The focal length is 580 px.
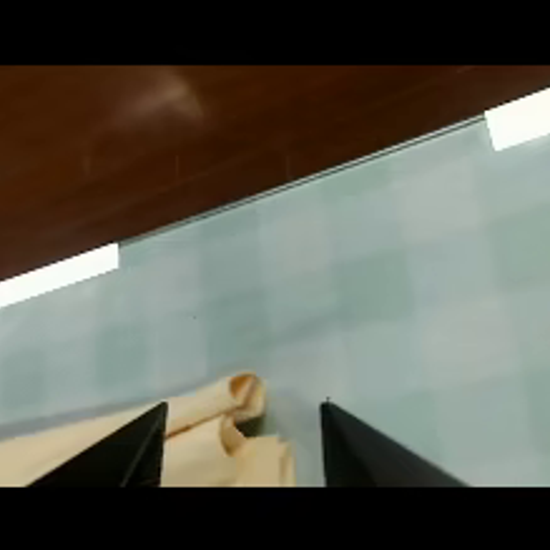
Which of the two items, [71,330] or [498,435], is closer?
[498,435]

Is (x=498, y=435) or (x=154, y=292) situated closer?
(x=498, y=435)

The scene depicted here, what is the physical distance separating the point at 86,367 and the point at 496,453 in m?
0.233

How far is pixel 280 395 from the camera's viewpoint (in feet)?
0.974

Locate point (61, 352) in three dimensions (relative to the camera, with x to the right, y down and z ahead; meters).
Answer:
(-0.136, 0.050, 0.358)

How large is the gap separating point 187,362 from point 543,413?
179mm

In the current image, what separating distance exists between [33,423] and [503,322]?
0.276 meters

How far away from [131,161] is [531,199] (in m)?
0.229

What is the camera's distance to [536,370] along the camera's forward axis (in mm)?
258

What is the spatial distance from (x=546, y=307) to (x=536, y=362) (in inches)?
0.99

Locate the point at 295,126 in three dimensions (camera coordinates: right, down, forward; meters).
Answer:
(0.011, -0.084, 0.336)

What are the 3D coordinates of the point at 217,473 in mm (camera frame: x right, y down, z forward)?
(-29, 100, 283)

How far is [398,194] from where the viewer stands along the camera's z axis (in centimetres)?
30.8

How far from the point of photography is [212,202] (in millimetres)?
363

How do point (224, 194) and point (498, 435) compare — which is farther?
point (224, 194)

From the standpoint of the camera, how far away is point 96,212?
378 millimetres

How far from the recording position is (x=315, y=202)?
325mm

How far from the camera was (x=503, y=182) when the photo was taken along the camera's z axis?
0.948 ft

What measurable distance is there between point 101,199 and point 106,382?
0.397 ft

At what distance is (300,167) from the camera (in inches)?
13.56

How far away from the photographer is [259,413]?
0.294 meters
